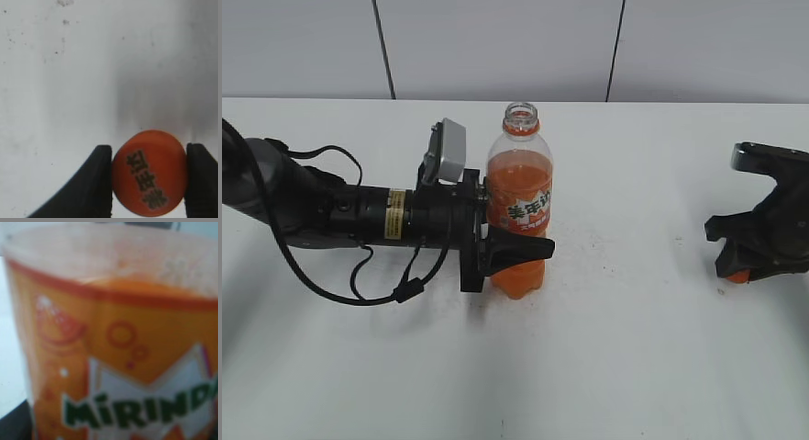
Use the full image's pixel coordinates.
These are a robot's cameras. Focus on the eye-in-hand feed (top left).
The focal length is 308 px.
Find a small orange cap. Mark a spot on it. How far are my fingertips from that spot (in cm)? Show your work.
Where the fingertips would meet: at (150, 169), depth: about 12.1 cm
Small orange cap: at (148, 181), depth: about 10.6 cm
Ahead = object depth - fingertip depth = 10.6 - 12.1 = -1.5 cm
Right of the fingertips: about 0.0 cm
Down from the fingertips: about 0.1 cm
Total distance = sqrt(ahead^2 + right^2 + down^2) = sqrt((-1.5)^2 + 0.0^2 + 0.1^2) = 1.5 cm
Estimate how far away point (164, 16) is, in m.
0.124
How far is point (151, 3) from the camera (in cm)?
12.4
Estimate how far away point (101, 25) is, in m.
0.129
